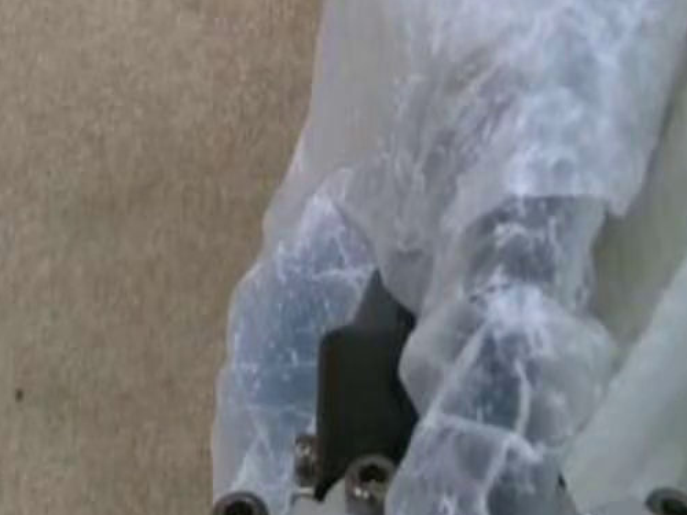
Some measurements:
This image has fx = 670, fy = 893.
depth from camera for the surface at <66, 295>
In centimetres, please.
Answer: 40.0
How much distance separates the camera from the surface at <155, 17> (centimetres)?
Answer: 44.7
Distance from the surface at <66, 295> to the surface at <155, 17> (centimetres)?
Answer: 14.9
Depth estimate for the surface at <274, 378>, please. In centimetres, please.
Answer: 14.8
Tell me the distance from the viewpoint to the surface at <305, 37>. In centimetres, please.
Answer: 44.6
